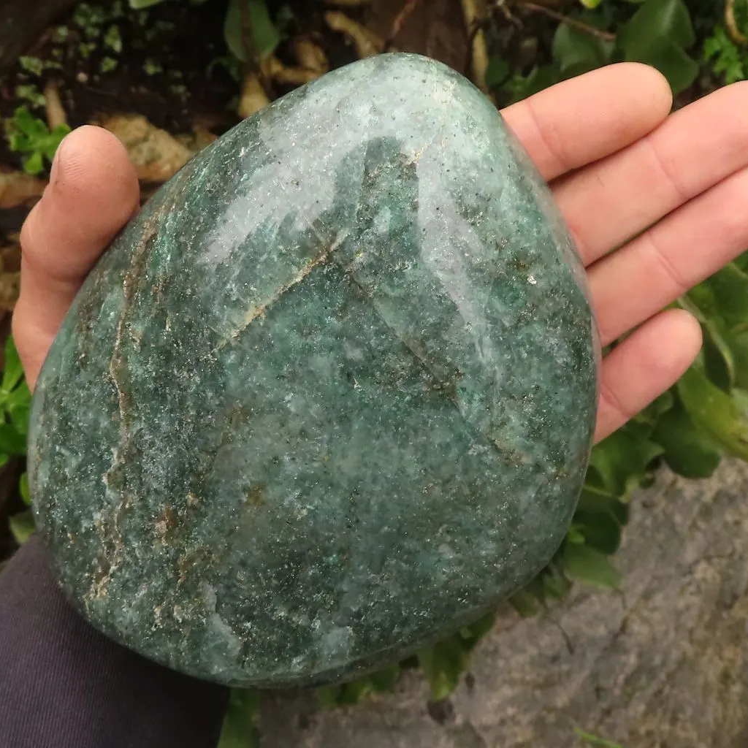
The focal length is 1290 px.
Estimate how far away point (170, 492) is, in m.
0.286
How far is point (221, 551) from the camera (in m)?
0.286
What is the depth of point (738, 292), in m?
0.359
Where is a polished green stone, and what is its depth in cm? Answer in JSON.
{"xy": [318, 388], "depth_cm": 27.9}
